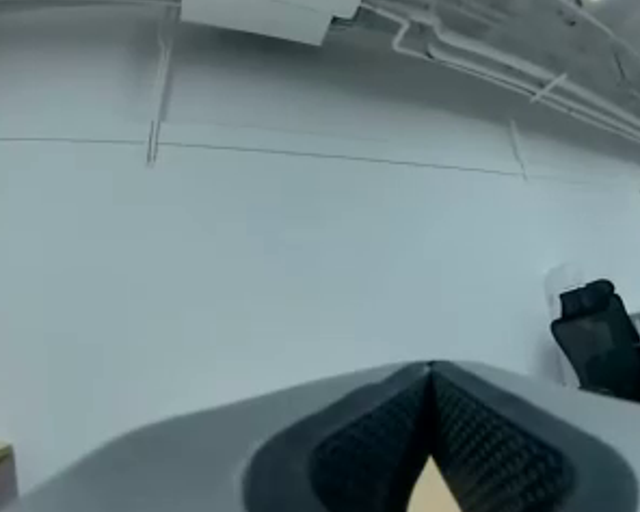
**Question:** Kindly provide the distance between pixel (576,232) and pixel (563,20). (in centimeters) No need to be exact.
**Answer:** About 207 centimeters.

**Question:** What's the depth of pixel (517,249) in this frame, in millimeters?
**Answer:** I'd say 1847 millimeters.

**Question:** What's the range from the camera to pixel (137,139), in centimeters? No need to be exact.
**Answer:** Somewhere near 144 centimeters.

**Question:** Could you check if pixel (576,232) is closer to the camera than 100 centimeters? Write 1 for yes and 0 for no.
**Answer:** 0

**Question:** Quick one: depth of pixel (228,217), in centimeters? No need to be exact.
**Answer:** That's 147 centimeters.

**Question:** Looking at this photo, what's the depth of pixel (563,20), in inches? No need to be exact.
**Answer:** 77 inches from the camera.

